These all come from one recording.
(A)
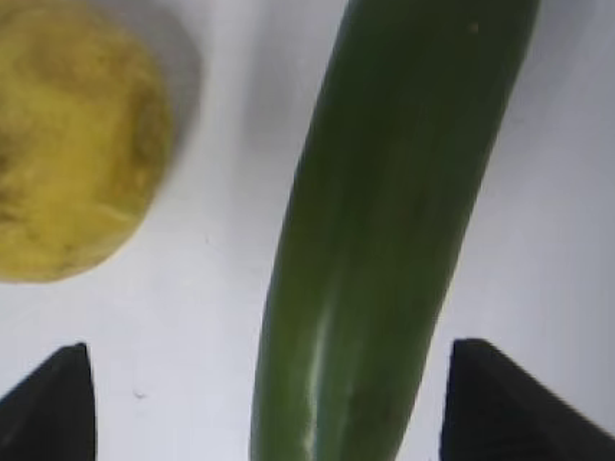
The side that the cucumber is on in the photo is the right.
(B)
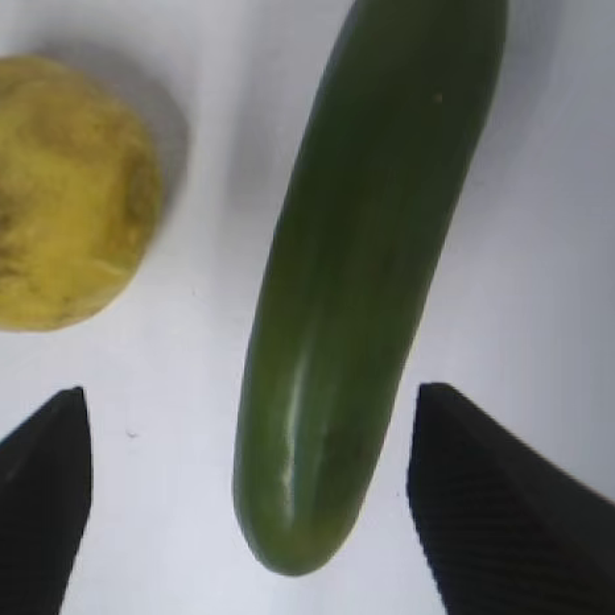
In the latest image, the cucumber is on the right.
